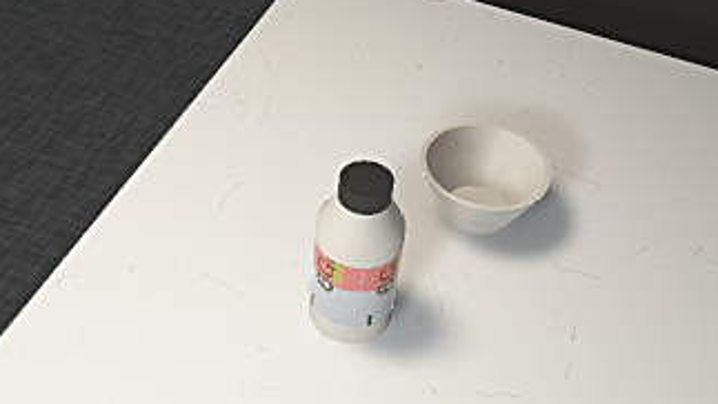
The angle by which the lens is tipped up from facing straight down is 47 deg.
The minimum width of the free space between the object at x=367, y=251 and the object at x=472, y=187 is 2 in.
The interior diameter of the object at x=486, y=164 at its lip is 3 in.
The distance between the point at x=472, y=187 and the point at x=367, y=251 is 7 in.
